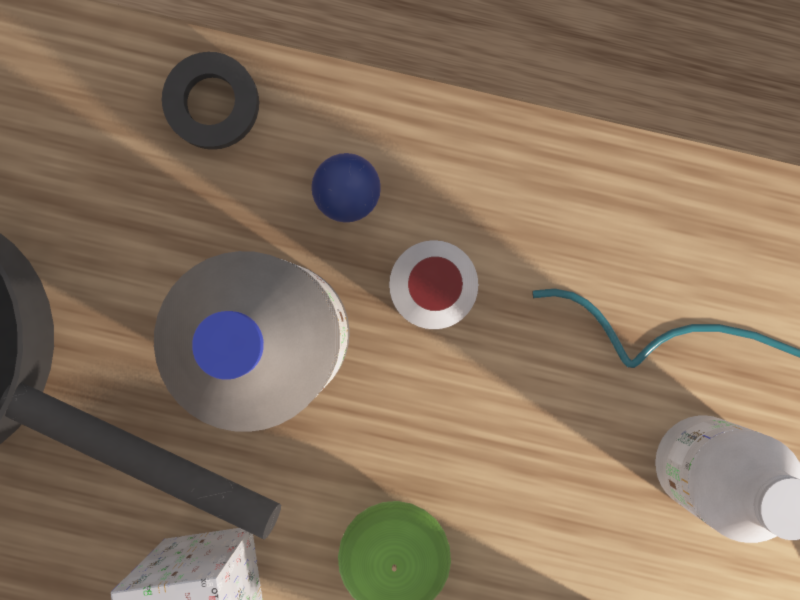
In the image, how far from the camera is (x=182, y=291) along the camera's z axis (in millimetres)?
770

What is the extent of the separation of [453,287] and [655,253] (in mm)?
191

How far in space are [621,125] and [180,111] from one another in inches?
10.89

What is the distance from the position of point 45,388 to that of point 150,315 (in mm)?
81

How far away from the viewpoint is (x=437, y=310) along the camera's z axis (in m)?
0.879

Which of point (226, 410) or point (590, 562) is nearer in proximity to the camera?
point (226, 410)

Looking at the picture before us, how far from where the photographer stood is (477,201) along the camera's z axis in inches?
39.97

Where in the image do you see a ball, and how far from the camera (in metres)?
(346,187), 0.972 metres

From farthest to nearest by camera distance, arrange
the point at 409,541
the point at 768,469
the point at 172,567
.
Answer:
the point at 409,541
the point at 172,567
the point at 768,469

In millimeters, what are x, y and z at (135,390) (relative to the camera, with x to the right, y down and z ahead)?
(-167, 57, 1015)

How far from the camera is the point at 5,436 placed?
0.993 meters

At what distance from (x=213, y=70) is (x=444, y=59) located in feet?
2.266

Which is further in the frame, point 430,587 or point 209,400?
point 430,587

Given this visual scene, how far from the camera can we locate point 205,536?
3.265 feet

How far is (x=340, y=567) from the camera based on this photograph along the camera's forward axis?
97.4cm

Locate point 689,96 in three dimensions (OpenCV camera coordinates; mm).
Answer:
(299, -210, 1659)

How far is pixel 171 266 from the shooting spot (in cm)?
101.5

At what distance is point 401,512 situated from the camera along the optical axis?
0.967 metres
